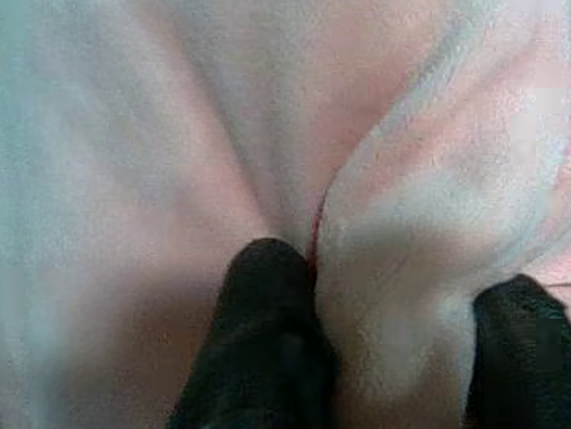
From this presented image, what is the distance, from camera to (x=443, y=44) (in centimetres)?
7.1

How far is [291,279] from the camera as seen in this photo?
0.080 meters

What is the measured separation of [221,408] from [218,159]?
0.138ft

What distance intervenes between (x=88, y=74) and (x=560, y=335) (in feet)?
0.262

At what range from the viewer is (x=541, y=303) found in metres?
0.073

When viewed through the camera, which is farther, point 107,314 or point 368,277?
point 107,314

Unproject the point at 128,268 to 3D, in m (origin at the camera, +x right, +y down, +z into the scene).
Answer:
(-0.025, 0.009, 0.106)

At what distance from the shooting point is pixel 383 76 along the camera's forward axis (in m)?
0.075

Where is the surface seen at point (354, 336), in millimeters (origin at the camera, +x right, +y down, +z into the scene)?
(8, 14, 72)

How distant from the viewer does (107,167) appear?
0.107 m

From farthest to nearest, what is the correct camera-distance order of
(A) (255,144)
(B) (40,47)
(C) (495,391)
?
(B) (40,47) → (A) (255,144) → (C) (495,391)

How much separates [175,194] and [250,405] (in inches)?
1.77

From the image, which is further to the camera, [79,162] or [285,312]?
[79,162]

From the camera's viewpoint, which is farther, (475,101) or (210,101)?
(210,101)

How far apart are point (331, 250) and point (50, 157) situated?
6.1cm

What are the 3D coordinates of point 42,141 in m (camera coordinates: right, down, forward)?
(-0.042, -0.012, 0.116)

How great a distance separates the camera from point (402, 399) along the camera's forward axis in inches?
2.71

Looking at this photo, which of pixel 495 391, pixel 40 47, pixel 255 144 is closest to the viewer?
pixel 495 391

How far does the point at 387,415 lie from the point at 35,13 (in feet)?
0.291

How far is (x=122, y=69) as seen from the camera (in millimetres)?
101

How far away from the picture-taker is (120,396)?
0.108 m

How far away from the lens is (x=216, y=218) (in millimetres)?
98

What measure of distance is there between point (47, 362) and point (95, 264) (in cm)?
2.2
